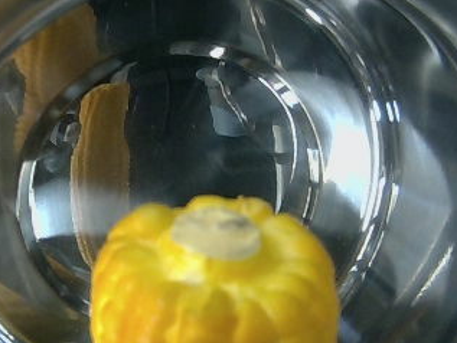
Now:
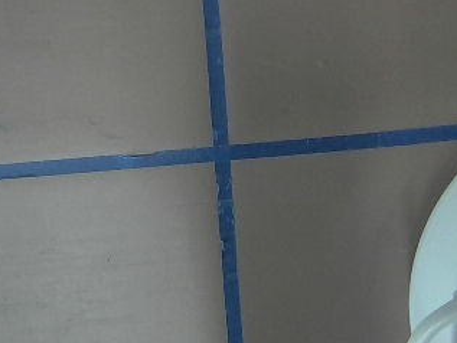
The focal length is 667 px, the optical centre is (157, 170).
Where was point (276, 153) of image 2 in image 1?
out of view
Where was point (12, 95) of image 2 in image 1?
out of view
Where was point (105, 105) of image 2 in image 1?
out of view
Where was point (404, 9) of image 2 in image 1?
out of view
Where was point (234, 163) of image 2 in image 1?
out of view
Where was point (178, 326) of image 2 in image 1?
out of view
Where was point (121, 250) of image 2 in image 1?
out of view
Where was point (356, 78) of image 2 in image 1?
out of view
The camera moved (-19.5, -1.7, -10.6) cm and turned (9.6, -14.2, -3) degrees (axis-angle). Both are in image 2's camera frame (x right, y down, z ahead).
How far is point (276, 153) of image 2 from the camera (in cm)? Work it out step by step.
Match in image 1: out of view, so can't triangulate
Depth by eye ≈ 42.0 cm
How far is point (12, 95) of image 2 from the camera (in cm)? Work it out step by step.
Match in image 1: out of view, so can't triangulate
Depth by eye ≈ 42.2 cm
